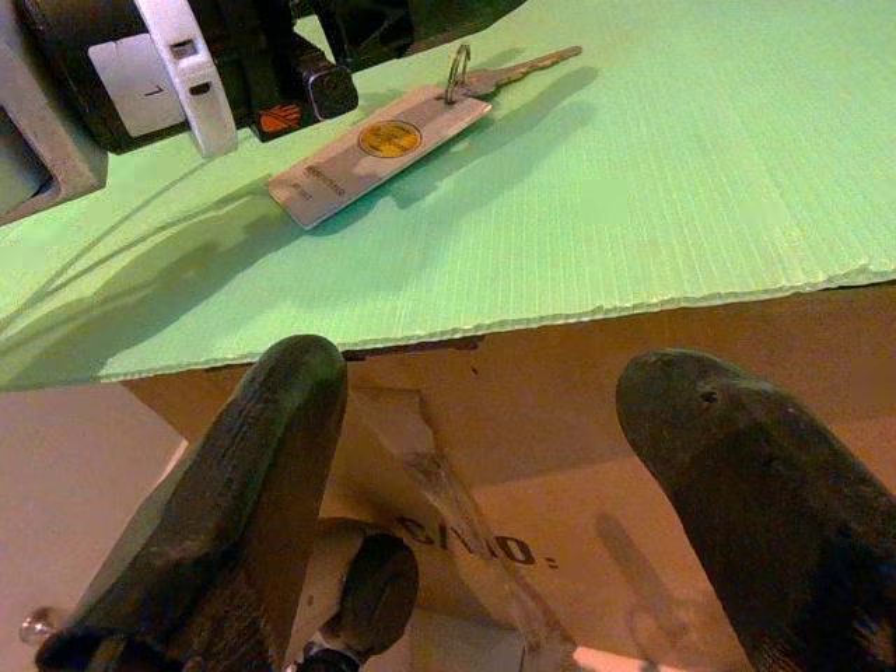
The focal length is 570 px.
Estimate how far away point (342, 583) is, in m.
0.395
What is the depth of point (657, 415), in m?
0.093
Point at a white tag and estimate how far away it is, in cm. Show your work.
Pixel: (375, 153)
Opposite edges: (284, 208), (447, 105)
Span in pixels = sqrt((447 - 284)^2 + (208 - 105)^2) = 193 px
Actual span: about 7.8 cm
Distance = focal length * actual span / span in pixels = 570 * 7.8 / 193 = 23.0 cm
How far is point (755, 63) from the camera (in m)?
0.189
